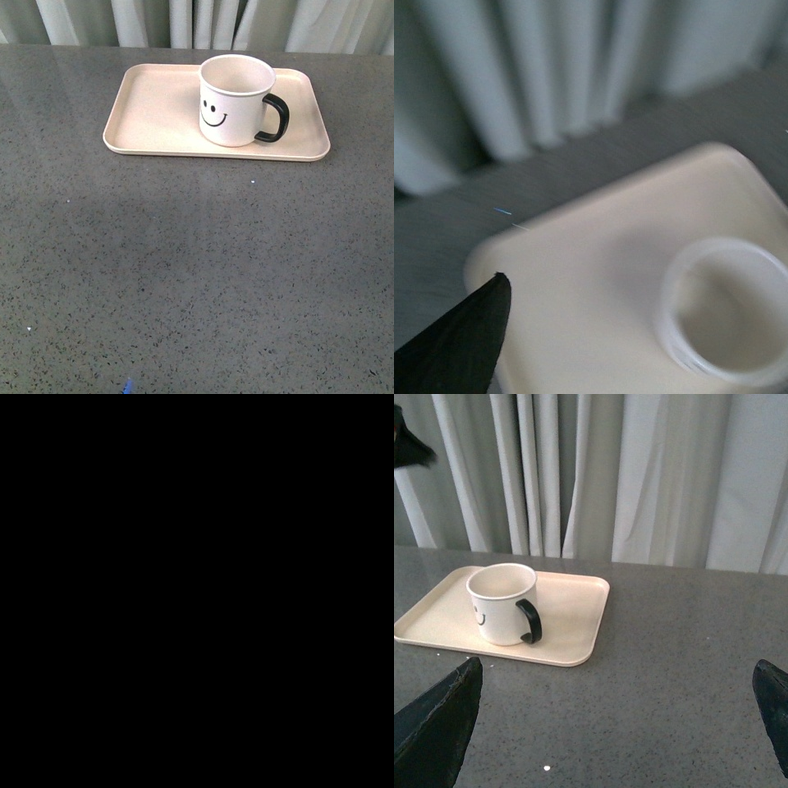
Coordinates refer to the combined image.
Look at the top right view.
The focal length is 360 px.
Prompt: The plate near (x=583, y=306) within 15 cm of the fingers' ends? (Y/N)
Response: N

